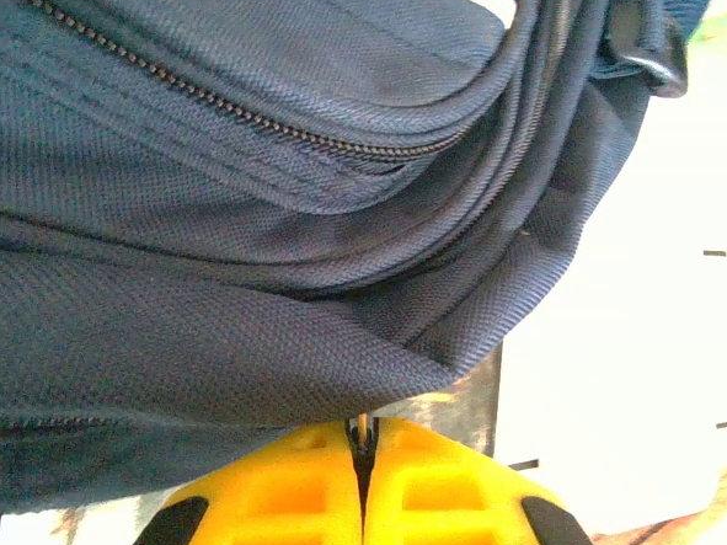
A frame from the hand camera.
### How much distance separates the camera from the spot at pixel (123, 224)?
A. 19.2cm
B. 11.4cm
B. 11.4cm

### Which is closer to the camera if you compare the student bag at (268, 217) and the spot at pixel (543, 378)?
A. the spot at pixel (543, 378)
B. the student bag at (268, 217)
B. the student bag at (268, 217)

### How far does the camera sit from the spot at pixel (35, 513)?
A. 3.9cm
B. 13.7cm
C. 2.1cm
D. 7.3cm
B. 13.7cm

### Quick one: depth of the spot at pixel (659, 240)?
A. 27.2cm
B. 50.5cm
A. 27.2cm

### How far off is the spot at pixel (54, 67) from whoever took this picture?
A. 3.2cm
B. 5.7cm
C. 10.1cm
C. 10.1cm

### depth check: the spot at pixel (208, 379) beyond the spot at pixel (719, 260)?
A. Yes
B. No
B. No

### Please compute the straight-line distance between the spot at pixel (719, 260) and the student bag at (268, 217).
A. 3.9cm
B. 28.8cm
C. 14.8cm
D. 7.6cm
B. 28.8cm

